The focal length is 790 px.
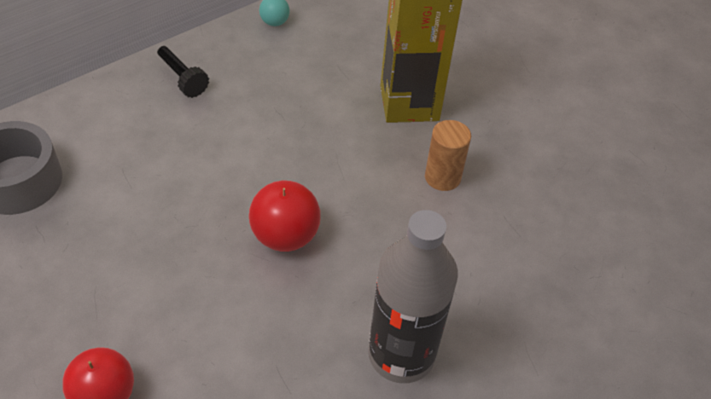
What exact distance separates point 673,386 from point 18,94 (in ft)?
3.555

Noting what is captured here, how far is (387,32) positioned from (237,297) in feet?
1.203

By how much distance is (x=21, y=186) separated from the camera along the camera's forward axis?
2.785ft

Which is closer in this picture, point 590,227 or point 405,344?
point 405,344

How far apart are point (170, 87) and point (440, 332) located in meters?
0.507

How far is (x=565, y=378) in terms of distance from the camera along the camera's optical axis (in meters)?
0.784

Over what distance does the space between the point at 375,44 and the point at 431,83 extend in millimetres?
171

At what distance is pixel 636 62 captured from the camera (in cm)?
108.8

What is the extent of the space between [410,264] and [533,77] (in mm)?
508

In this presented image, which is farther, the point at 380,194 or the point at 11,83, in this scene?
the point at 11,83

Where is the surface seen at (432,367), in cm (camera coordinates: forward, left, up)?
(78.3, -7.6, -16.7)

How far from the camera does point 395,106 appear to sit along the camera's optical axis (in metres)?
0.971

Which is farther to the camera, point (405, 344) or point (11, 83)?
point (11, 83)

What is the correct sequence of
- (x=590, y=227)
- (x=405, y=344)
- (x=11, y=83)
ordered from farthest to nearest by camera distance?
(x=11, y=83) > (x=590, y=227) > (x=405, y=344)

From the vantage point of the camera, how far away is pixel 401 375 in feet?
2.491

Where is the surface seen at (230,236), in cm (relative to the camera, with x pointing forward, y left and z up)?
(87.2, 13.9, -4.1)

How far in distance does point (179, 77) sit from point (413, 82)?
29.1cm

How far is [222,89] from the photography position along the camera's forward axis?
1016 mm

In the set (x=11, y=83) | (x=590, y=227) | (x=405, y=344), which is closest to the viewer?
(x=405, y=344)

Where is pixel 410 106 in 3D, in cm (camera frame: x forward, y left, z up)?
(97.2, -6.8, 11.5)

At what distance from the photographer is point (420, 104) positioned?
97.1cm

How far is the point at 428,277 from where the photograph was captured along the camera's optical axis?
646 millimetres

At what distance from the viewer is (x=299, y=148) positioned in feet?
3.144
